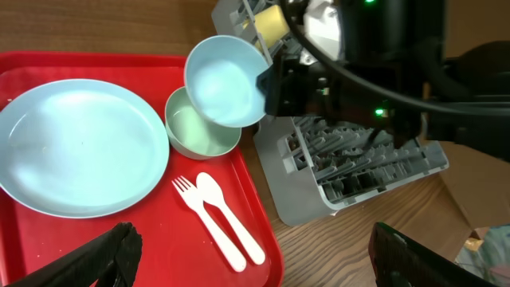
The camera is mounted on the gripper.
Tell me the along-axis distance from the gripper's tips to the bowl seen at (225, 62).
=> 312 mm
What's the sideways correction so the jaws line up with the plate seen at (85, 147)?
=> left: 215 mm
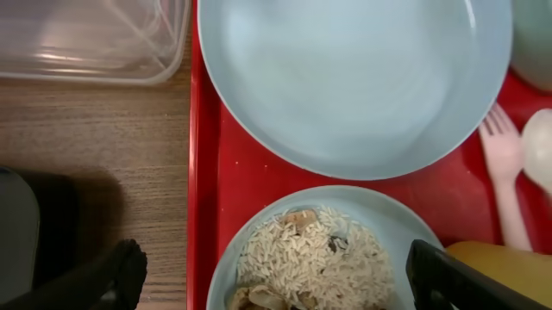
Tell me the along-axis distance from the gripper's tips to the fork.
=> 98 mm
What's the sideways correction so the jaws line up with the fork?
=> right: 146 mm
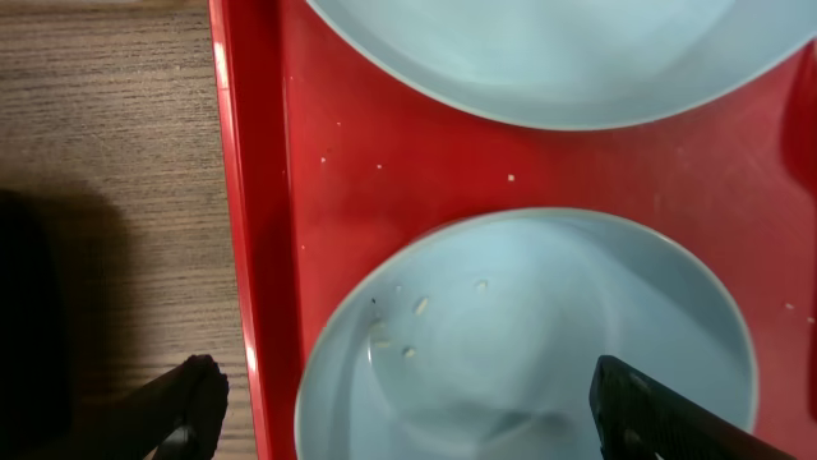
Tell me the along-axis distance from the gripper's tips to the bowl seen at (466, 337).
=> 47 mm
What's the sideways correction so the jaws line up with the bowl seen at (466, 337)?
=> right: 22 mm
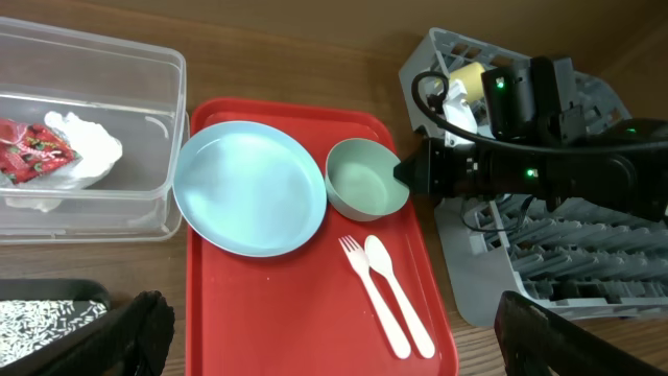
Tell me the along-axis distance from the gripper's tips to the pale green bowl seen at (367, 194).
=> 358 mm
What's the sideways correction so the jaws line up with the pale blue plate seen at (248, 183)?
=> left: 108 mm
